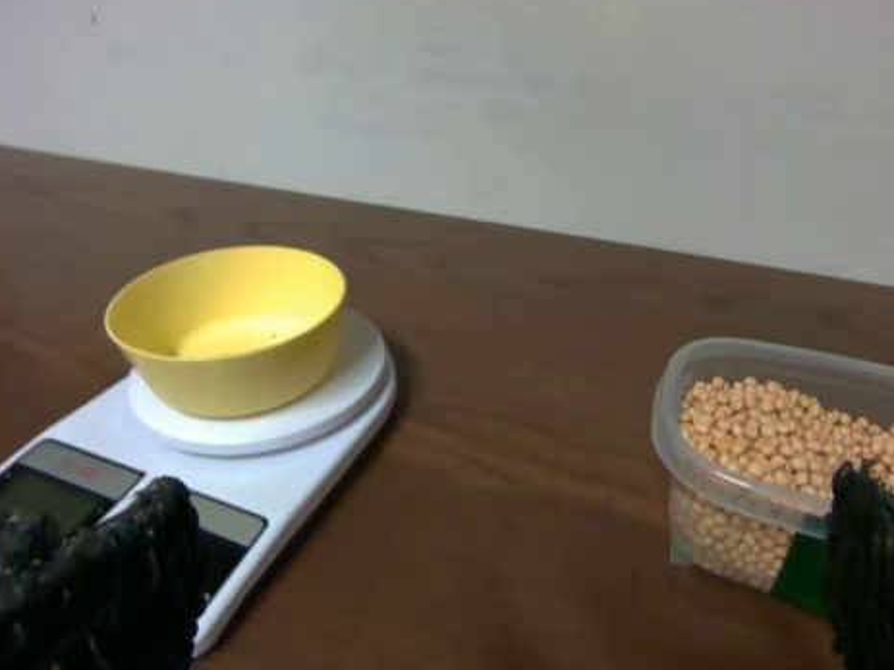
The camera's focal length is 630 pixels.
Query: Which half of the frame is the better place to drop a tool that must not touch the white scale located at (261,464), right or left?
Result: Right
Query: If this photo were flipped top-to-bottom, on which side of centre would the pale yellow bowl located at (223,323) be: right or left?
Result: Left
